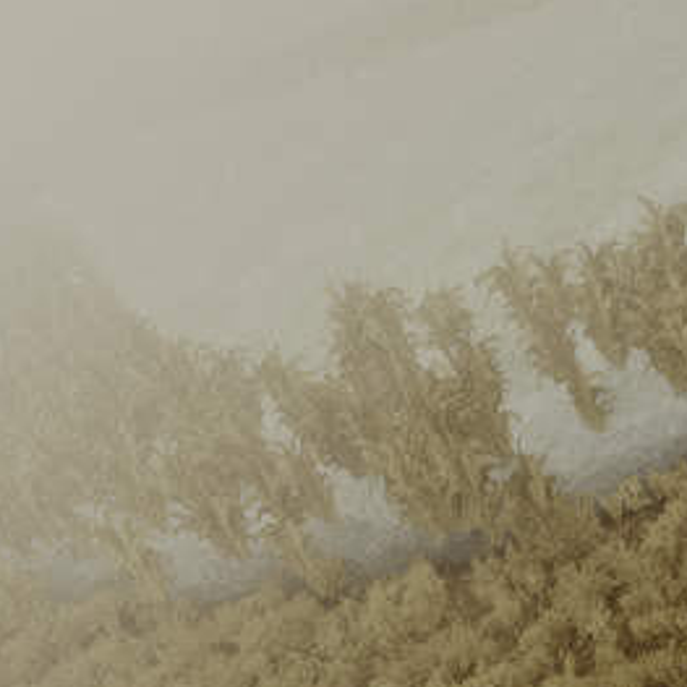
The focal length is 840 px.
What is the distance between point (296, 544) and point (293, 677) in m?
1.88

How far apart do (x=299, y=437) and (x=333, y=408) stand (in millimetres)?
2508

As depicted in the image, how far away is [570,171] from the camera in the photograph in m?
19.1

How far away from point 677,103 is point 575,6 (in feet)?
48.2

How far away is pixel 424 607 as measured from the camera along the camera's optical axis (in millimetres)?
9565

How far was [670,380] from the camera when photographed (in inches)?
405

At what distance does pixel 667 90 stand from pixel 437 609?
52.7 feet

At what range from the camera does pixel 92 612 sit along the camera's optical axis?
41.3 feet

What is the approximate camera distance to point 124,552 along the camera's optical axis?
12.3 meters

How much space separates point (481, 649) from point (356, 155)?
21.9 m

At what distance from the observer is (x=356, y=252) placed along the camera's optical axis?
846 inches

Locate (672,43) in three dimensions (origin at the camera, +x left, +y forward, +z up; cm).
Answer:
(-989, 2301, 911)

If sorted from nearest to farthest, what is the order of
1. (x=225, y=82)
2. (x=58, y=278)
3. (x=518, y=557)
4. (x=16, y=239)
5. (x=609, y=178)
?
(x=518, y=557) → (x=609, y=178) → (x=58, y=278) → (x=16, y=239) → (x=225, y=82)

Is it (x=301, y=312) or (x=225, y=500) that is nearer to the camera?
(x=225, y=500)

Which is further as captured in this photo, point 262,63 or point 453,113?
point 262,63

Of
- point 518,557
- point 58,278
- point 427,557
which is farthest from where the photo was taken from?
point 58,278

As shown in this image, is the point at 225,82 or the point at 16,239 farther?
the point at 225,82

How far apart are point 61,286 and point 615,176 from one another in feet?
53.3

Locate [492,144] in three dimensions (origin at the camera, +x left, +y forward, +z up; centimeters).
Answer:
(-426, 2317, 572)

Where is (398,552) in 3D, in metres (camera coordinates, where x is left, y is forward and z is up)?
(-0.79, 11.16, -2.57)
